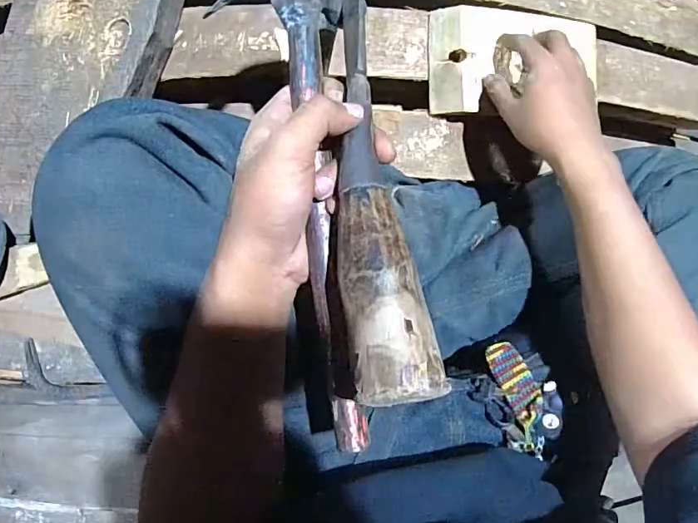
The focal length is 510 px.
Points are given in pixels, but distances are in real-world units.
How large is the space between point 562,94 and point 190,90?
1.313 feet

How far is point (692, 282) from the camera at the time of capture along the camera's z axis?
0.392 metres

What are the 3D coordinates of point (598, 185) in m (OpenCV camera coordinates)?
(0.182, -0.059, 0.344)

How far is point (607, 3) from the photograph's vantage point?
18.65 inches

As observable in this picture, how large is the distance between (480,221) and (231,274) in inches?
10.92

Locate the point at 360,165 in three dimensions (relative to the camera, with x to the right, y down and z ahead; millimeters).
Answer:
(5, -51, 272)

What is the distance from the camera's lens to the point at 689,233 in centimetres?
37.9

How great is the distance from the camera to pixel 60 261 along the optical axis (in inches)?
11.44

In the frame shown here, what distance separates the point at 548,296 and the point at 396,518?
0.798 feet

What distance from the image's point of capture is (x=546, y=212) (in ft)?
1.455

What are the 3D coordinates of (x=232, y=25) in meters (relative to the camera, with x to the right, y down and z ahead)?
(-0.116, -0.225, 0.446)

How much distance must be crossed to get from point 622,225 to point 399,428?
0.232m

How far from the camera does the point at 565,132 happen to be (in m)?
0.361

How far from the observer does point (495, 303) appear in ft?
1.505

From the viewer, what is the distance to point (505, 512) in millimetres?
309

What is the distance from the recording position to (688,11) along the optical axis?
0.491m
